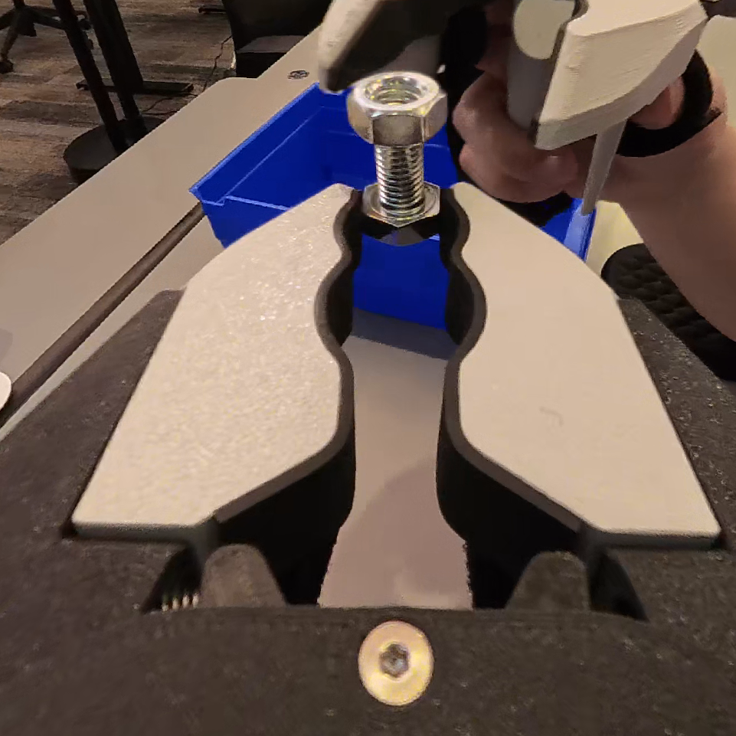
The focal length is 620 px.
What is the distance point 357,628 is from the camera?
0.058 metres

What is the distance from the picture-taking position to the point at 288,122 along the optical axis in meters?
0.555

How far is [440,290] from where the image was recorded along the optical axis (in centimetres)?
44.0

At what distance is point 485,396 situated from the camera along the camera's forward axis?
0.263ft

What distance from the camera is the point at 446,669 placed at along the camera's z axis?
0.056 metres

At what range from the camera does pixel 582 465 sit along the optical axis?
73mm

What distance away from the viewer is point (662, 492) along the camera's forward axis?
70 mm

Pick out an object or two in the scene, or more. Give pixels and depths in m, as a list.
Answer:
- hex nut (396, 112): 0.102 m
- grey table (113, 259): 0.592 m
- blue bin (273, 180): 0.556 m
- silver bolt (397, 180): 0.116 m

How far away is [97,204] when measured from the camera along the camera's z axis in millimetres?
662
